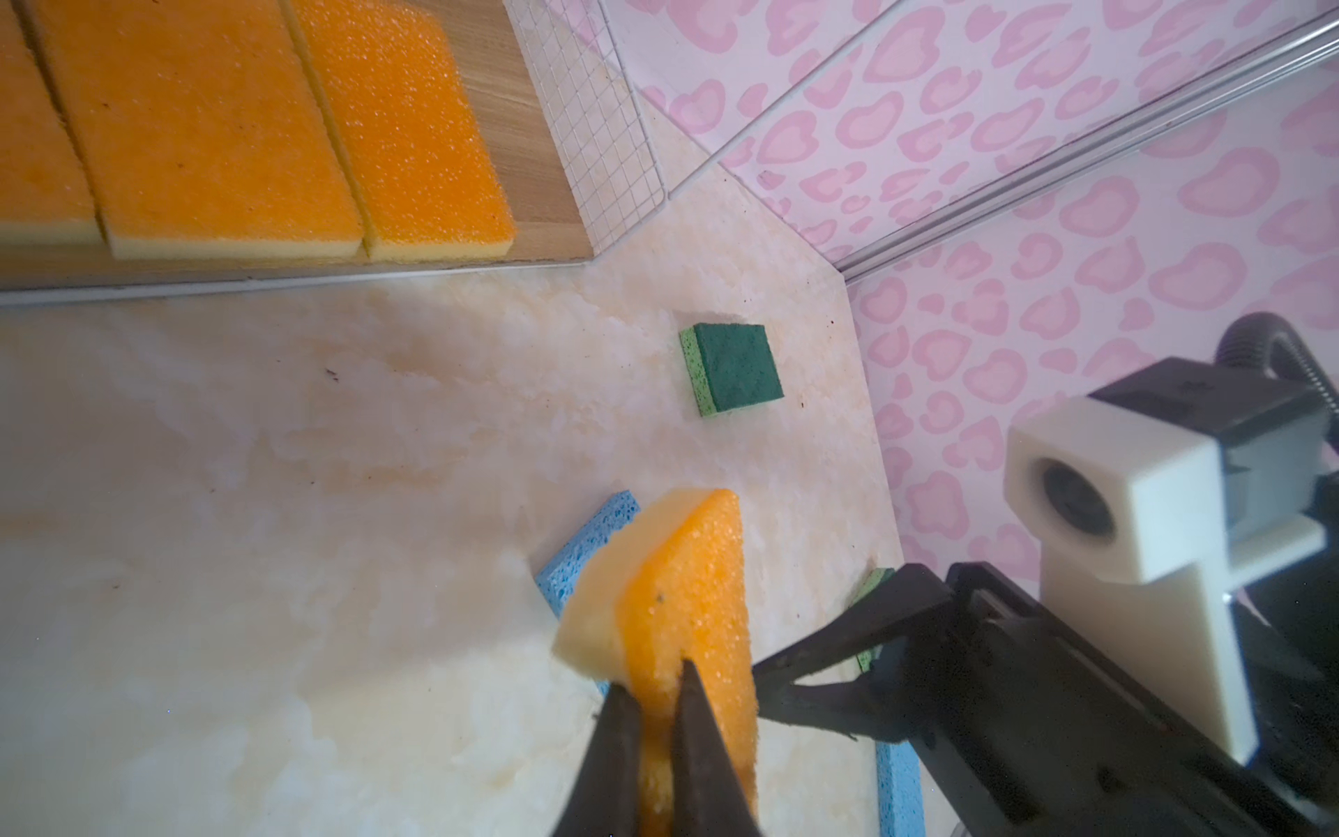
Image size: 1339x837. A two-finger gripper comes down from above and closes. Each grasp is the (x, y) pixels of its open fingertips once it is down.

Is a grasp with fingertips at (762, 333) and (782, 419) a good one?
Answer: No

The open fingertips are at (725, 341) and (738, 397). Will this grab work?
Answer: No

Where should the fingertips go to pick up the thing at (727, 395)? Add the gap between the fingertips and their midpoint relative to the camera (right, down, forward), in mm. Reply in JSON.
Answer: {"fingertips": [[716, 321], [745, 421]], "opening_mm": 89, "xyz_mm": [70, -40, 423]}

